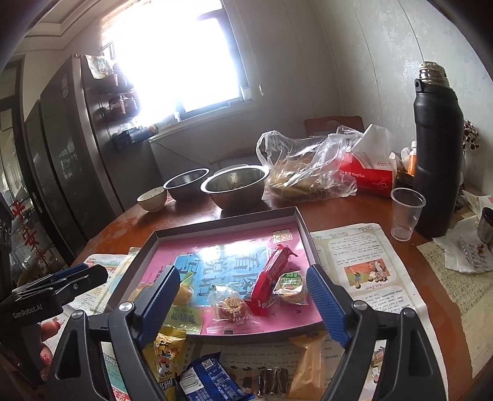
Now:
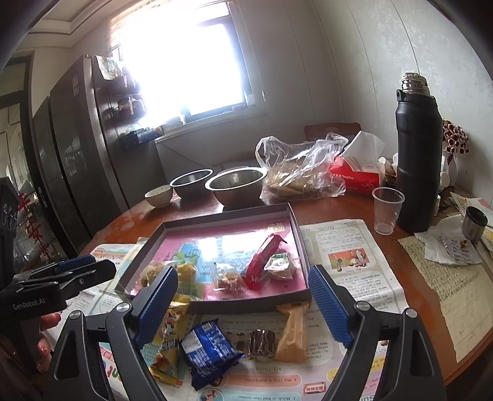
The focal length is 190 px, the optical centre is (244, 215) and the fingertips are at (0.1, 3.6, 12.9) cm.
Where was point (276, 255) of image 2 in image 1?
[287, 274]
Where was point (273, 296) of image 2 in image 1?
[286, 330]
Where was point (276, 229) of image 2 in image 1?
[283, 238]
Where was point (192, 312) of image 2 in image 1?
[190, 342]
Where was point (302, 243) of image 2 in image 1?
[314, 255]
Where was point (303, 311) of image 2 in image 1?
[321, 344]
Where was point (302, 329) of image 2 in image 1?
[320, 366]
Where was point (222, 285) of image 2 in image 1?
[223, 315]
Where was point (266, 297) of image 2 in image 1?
[277, 330]
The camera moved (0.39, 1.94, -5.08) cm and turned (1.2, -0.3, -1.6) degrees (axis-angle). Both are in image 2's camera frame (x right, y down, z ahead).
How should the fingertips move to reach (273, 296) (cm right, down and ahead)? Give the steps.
Same point in image 1: (286, 330)
Lens distortion: too large to triangulate
Estimated depth ~ 19.7 cm
Right of the camera ~ 3.3 cm
Down from the camera ~ 9.1 cm
From the fingertips = (right, down, depth) - fingertips = (3.3, 9.1, 19.7) - (0.1, 3.6, 12.9) = (3.2, 5.5, 6.8) cm
Between the fingers? no
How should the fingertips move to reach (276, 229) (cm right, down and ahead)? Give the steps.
Same point in image 1: (283, 238)
Lens distortion: small
Corrected for the turn = (283, 238) rotated by (-1.2, 0.3, 1.6) degrees = (283, 243)
Disparity in y = 243 - 229 = 14 px
Pixels from centre = 243 - 215 = 28 px
Depth = (focal length * move down - pixels from centre * move ahead) / disparity = (190 * 1.94 - 28 * (-5.08)) / 14 = (368.6 - (-142.24)) / 14 = 510.84 / 14 = 36.5 cm
Right of the camera = (x - centre x) * depth / focal length = (276 - 244) * 36.5 / 190 = 6.1 cm
Down from the camera = (y - centre y) * depth / focal length = (229 - 215) * 36.5 / 190 = 2.7 cm
From the fingertips = (right, down, depth) - fingertips = (6.1, 2.7, 36.5) - (0.1, 3.6, 12.9) = (6.0, -0.9, 23.6) cm
Between the fingers? no
